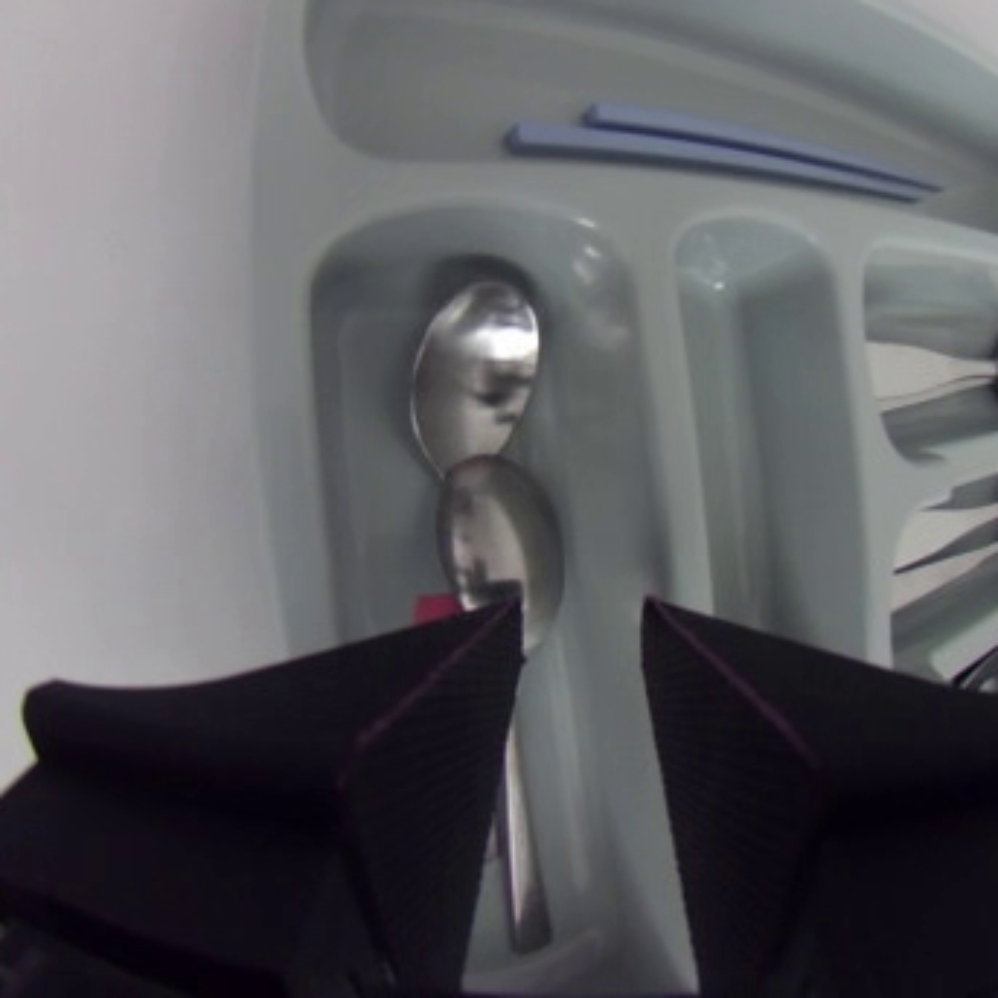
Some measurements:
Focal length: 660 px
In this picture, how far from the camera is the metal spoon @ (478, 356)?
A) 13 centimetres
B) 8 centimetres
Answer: A
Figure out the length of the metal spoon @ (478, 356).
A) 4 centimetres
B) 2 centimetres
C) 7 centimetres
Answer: A
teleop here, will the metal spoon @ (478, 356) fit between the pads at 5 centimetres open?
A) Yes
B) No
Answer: A
